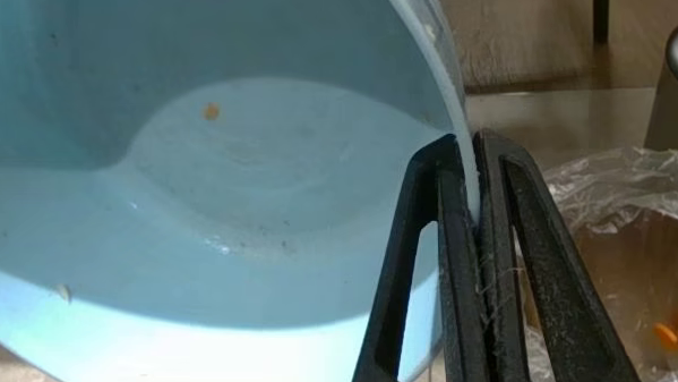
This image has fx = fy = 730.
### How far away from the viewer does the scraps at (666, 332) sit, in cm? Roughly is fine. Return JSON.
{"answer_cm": 70}

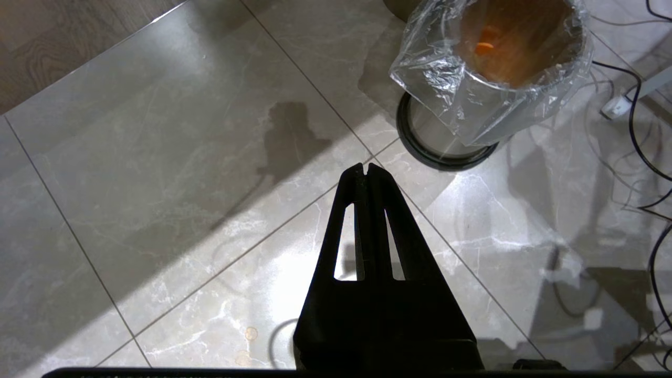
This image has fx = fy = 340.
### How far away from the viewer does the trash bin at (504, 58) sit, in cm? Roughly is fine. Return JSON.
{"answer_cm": 62}

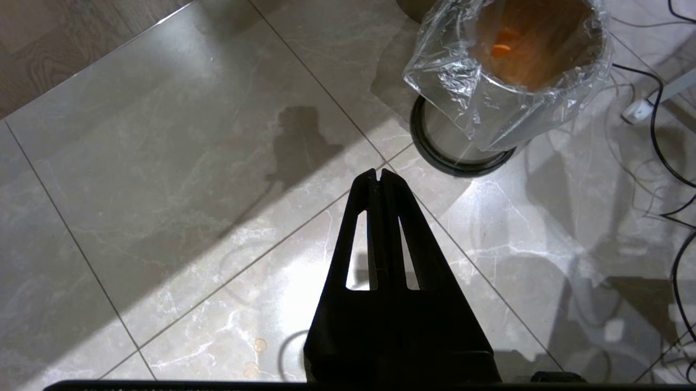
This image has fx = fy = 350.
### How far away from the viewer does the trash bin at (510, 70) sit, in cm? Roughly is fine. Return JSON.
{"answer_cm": 66}

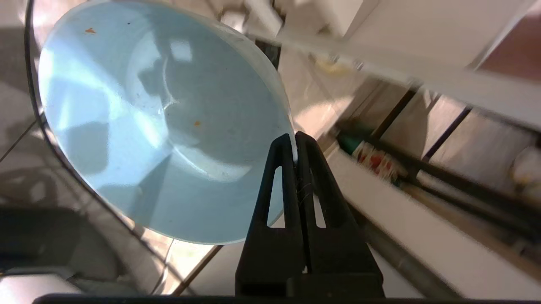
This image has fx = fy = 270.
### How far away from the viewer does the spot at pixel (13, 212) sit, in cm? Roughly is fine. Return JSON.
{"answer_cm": 49}

